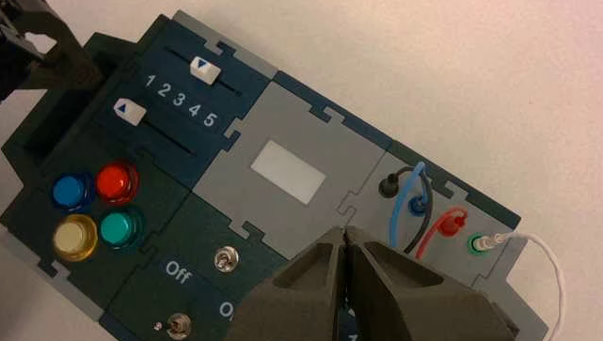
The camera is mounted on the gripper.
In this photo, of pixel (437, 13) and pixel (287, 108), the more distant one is pixel (437, 13).
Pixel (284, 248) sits twenty-seven centimetres from the camera.
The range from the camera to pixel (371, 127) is twenty-eight centimetres.
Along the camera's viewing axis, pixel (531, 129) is thirty-five centimetres out.
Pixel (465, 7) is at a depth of thirty-eight centimetres.
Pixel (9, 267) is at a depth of thirty-nine centimetres.
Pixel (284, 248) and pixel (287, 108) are ten centimetres apart.
